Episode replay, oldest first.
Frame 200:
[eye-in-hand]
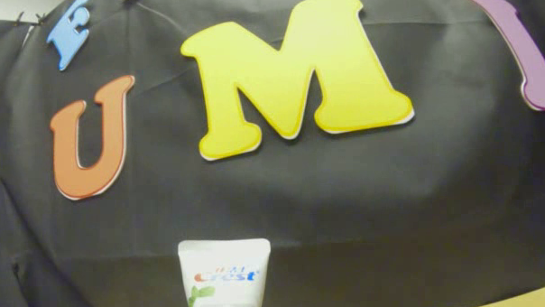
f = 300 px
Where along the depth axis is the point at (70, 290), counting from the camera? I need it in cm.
The point at (70, 290) is at a depth of 56.4cm.

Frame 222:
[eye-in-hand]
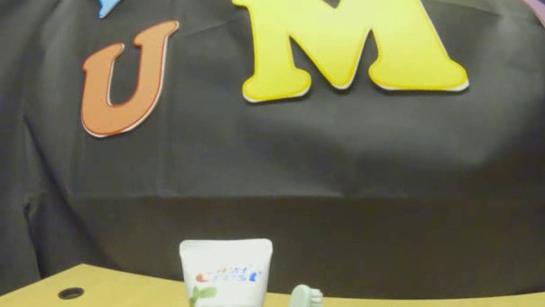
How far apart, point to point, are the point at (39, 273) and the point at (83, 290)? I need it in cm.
The vector from the point at (39, 273) to the point at (83, 290) has a length of 55.8cm.

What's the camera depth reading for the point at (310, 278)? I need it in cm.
The camera is separated from the point at (310, 278) by 42.1cm.

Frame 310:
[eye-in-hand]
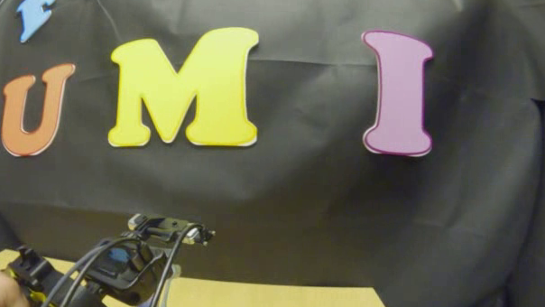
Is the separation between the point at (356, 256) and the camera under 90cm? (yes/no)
yes

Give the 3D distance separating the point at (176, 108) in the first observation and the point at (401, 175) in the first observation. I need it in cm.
A straight line from the point at (176, 108) in the first observation to the point at (401, 175) in the first observation would be 43.7cm long.

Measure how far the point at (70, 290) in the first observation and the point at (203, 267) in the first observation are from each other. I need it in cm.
Measured point to point, the point at (70, 290) in the first observation and the point at (203, 267) in the first observation are 74.7cm apart.

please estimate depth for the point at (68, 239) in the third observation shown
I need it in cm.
The point at (68, 239) in the third observation shown appears at a camera distance of 63.2cm.

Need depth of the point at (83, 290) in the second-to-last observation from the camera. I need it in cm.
The z-distance from the camera to the point at (83, 290) in the second-to-last observation is 38.5cm.

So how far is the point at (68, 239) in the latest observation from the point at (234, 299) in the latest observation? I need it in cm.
The point at (68, 239) in the latest observation and the point at (234, 299) in the latest observation are 51.5cm apart.

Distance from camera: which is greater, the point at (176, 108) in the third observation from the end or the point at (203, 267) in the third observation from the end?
Looking at the point at (176, 108) in the third observation from the end and the point at (203, 267) in the third observation from the end, the one further back is the point at (176, 108) in the third observation from the end.

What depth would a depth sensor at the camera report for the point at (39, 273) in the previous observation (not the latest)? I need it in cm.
The point at (39, 273) in the previous observation (not the latest) sits 67.3cm from the camera.

